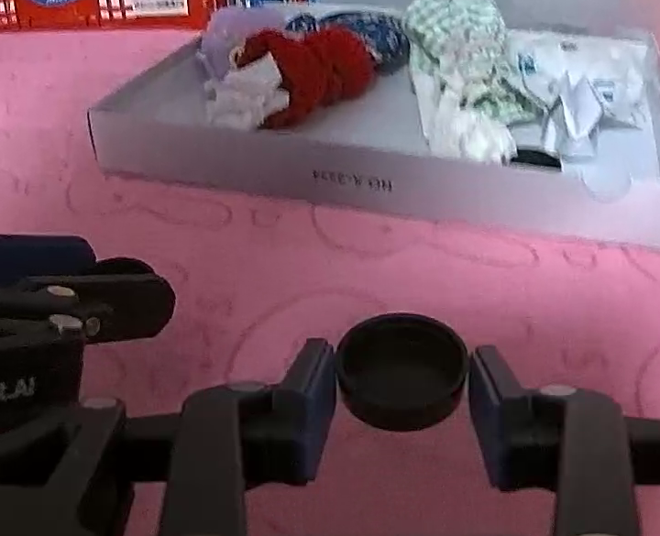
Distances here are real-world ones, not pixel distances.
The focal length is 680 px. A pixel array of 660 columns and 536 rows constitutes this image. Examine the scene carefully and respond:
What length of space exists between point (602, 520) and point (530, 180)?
0.225 m

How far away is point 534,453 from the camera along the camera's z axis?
94mm

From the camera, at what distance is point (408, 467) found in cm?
19.9

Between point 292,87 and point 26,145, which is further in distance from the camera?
point 26,145

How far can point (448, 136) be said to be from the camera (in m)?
0.324

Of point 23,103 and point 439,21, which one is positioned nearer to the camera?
point 439,21

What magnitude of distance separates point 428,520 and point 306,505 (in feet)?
0.115

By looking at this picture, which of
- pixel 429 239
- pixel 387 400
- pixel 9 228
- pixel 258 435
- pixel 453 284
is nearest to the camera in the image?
pixel 258 435

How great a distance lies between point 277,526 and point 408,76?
0.332 m

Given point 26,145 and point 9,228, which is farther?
point 26,145

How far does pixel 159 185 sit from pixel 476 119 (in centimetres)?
16.3

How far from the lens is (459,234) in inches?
11.51

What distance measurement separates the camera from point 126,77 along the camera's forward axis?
48.4 cm

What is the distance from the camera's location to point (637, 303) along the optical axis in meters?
0.248

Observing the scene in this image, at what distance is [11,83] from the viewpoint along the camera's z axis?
1.617ft

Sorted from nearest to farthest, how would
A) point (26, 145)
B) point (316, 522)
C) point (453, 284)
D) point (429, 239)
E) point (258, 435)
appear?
point (258, 435) → point (316, 522) → point (453, 284) → point (429, 239) → point (26, 145)

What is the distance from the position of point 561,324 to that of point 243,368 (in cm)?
11.7

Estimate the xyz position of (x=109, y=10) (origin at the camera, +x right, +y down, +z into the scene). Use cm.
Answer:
(-21.4, -23.7, 59.1)

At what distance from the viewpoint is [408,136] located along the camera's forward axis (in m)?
0.369

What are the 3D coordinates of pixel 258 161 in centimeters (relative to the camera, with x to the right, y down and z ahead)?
(-3.4, -4.9, 31.6)

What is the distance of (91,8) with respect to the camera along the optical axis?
1.953 feet

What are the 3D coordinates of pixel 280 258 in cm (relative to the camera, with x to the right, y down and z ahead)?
(-2.1, -0.4, 28.8)

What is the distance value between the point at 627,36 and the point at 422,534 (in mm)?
383
